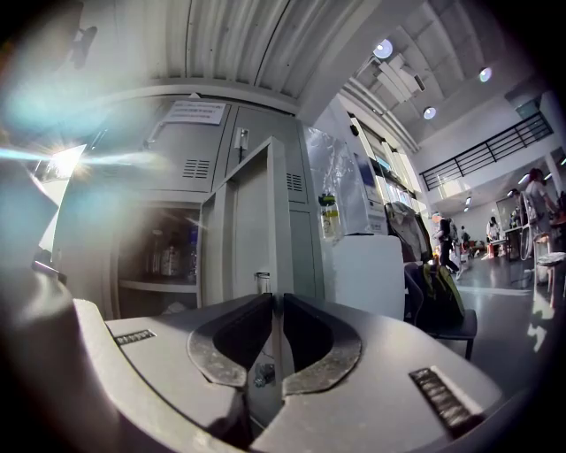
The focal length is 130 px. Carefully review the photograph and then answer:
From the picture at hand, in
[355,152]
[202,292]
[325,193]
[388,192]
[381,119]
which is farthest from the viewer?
[381,119]

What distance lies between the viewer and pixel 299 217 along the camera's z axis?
0.408 meters

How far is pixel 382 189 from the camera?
2.199 meters

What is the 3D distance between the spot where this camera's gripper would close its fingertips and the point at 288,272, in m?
0.021

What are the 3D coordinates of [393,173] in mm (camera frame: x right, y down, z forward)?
(2831, -1342, 2656)

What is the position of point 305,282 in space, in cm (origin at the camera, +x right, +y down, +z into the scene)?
(7.2, 15.9, 36.4)

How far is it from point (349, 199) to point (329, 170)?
0.185 meters

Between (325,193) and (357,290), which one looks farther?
(325,193)

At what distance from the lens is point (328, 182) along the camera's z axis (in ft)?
1.947

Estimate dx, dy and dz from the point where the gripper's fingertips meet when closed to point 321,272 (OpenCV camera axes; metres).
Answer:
(0.133, 0.088, 0.284)

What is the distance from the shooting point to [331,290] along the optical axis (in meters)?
0.363

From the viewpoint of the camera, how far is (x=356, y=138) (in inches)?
67.68

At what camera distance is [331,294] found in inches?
14.21

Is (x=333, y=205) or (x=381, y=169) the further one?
(x=381, y=169)

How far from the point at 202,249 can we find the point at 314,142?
0.728 m

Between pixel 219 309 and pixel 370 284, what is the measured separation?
1.664 ft

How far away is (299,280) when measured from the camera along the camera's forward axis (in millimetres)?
358

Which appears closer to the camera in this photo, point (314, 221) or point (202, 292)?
point (202, 292)

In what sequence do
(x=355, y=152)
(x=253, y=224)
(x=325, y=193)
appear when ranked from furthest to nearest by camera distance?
(x=355, y=152) > (x=325, y=193) > (x=253, y=224)

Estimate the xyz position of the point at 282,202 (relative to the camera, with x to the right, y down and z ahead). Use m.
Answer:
(0.002, -0.024, 0.128)

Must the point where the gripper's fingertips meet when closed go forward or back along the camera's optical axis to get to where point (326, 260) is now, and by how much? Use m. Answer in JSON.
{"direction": "forward", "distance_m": 0.282}

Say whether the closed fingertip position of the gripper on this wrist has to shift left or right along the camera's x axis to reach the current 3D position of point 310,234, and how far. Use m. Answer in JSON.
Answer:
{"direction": "right", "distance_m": 0.101}

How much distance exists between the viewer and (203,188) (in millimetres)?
320

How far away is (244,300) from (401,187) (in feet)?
14.452

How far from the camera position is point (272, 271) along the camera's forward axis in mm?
114

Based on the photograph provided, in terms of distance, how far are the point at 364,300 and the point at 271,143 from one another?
51.7 cm

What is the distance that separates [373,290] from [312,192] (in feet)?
1.390
